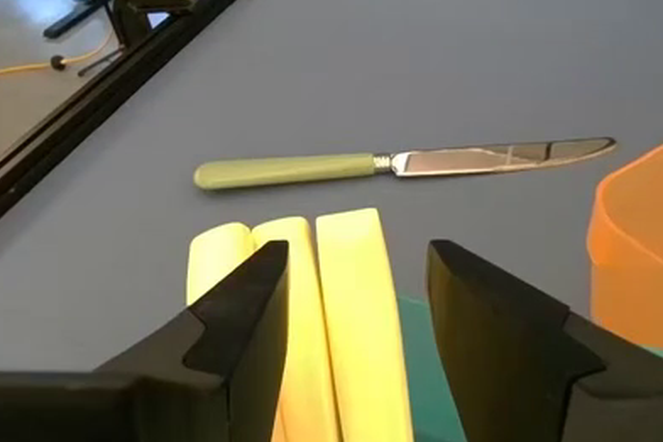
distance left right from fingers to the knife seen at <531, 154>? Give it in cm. 10.3 right
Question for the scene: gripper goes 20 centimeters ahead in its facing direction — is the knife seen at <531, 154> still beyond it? No
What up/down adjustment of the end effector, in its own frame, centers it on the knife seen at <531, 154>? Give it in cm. 3.3 down
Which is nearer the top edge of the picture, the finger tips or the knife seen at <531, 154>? The knife seen at <531, 154>
